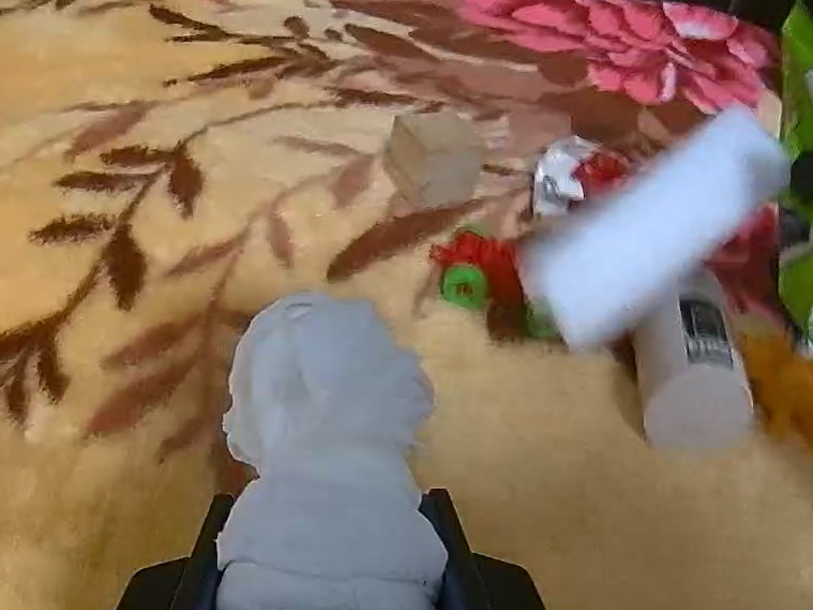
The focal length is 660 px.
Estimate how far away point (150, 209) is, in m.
0.290
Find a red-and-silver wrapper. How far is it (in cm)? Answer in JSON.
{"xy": [575, 168], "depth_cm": 32.2}
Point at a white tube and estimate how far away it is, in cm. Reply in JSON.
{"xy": [694, 366], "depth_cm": 21.6}
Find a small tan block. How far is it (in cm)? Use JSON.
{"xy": [433, 157], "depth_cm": 29.8}
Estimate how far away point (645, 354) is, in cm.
24.1
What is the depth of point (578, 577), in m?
0.186
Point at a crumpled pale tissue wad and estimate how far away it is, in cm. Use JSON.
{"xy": [322, 473], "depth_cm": 10.2}
